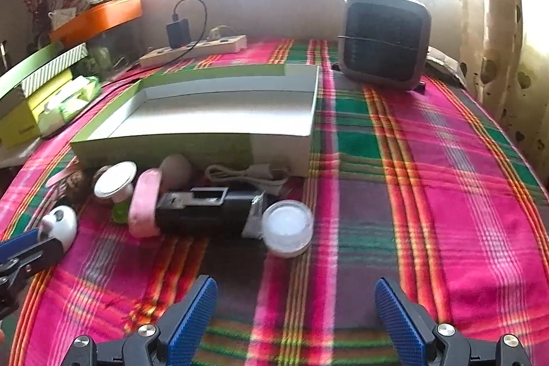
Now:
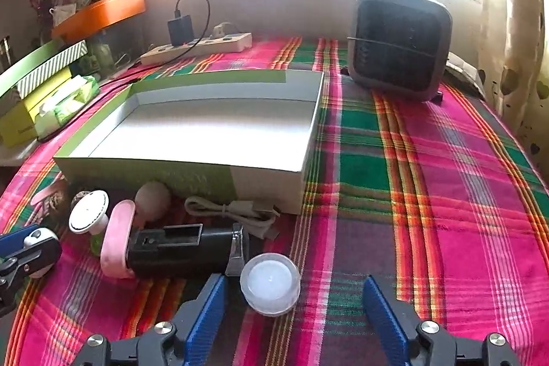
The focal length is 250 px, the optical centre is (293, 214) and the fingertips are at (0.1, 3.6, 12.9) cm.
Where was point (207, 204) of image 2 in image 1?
[227, 170]
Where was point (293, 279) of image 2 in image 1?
[307, 219]
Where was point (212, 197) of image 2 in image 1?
[231, 165]
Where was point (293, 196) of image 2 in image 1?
[303, 159]
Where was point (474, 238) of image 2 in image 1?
[458, 195]
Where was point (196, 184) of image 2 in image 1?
[215, 155]
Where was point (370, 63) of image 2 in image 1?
[359, 58]
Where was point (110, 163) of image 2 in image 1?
[132, 141]
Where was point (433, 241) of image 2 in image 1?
[422, 196]
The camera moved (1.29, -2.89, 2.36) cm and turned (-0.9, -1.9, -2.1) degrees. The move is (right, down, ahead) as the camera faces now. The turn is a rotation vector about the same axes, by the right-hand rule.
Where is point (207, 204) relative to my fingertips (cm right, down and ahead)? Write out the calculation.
Same point in image 1: (227, 170)
Lens distortion: small
Corrected for the turn = (227, 170) rotated by (0.9, 1.9, 2.1) degrees = (237, 164)
Parallax in y = 164 - 204 = -40 px
Pixels from centre = 164 - 214 = -50 px
Depth = (focal length * move down - pixels from centre * move ahead) / parallax = (250 * (-2.89) - (-50) * 2.36) / (-40) = (-722.5 - (-118)) / (-40) = -604.5 / (-40) = 15.1 cm
Right of the camera ≈ -5.4 cm
Down from the camera ≈ -0.6 cm
Offset = (right, down, depth) - fingertips = (-5.4, -0.6, 15.1) - (0.1, 3.6, 12.9) = (-5.5, -4.2, 2.2) cm
If I closed now, would that point be between the fingertips? no
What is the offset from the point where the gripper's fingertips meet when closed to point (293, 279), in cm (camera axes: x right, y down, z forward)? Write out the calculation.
Same point in image 1: (307, 219)
Lens distortion: small
Corrected for the turn = (307, 219) rotated by (0.9, 1.9, 2.1) degrees = (315, 216)
Parallax in y = 216 - 279 = -63 px
Pixels from centre = 216 - 214 = 2 px
Depth = (focal length * move down - pixels from centre * move ahead) / parallax = (250 * (-2.89) - 2 * 2.36) / (-63) = (-722.5 - 4.72) / (-63) = -727.22 / (-63) = 11.5 cm
Right of the camera = (x - centre x) * depth / focal length = (293 - 293) * 11.5 / 250 = 0.0 cm
Down from the camera = (y - centre y) * depth / focal length = (279 - 214) * 11.5 / 250 = 3.0 cm
Offset = (right, down, depth) - fingertips = (0.0, 3.0, 11.5) - (0.1, 3.6, 12.9) = (-0.1, -0.6, -1.4) cm
If I closed now, would that point be between the fingertips? yes
